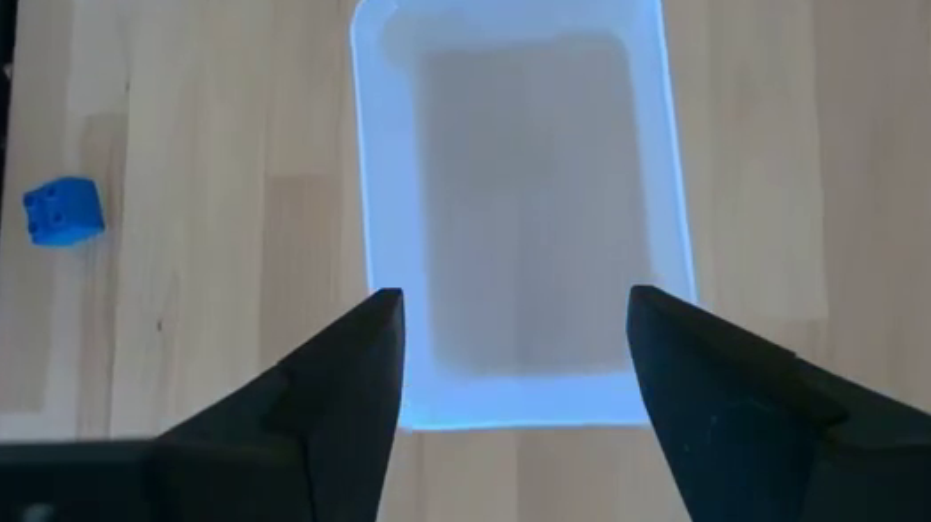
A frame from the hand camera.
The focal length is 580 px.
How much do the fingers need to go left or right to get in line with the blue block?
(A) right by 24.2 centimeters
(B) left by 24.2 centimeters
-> B
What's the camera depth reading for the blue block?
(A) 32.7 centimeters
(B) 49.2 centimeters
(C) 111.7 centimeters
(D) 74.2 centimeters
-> A
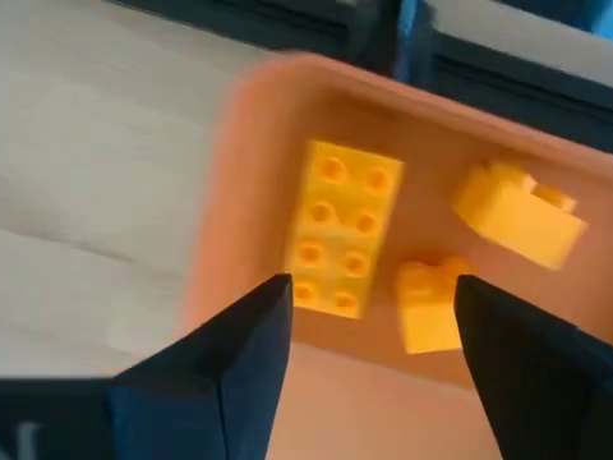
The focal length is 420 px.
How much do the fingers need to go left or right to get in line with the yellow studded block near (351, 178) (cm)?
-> left by 0.6 centimeters
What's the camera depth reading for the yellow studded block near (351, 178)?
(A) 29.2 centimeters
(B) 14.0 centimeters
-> B
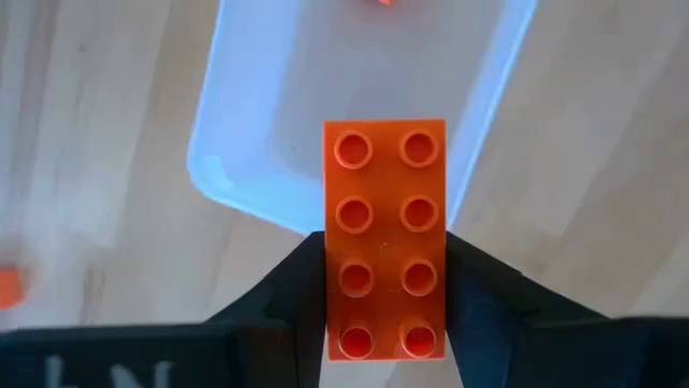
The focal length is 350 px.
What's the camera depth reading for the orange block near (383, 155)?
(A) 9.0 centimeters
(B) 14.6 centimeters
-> A
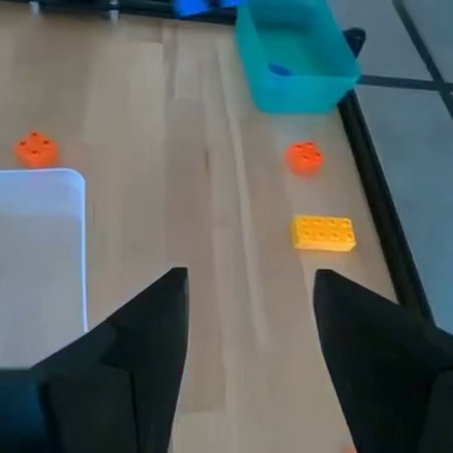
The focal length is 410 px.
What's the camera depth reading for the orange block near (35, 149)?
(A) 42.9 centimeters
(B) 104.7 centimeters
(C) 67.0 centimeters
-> A
